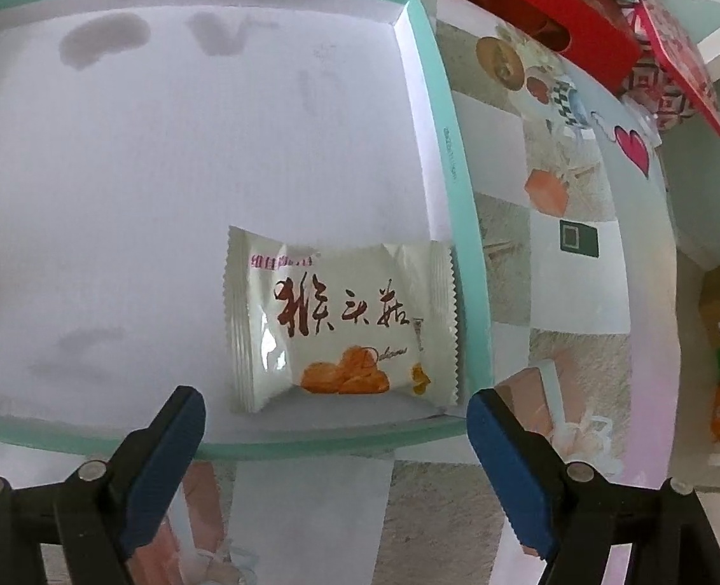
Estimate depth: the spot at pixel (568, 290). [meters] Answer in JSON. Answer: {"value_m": 0.188}
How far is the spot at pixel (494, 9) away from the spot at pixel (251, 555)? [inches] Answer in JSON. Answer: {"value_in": 17.9}
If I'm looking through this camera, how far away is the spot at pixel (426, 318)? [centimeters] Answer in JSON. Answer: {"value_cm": 15.2}
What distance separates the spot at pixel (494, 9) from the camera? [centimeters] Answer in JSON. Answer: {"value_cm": 29.5}
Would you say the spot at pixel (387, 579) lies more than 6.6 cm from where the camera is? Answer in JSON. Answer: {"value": true}
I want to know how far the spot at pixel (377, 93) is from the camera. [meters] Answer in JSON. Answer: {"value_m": 0.188}
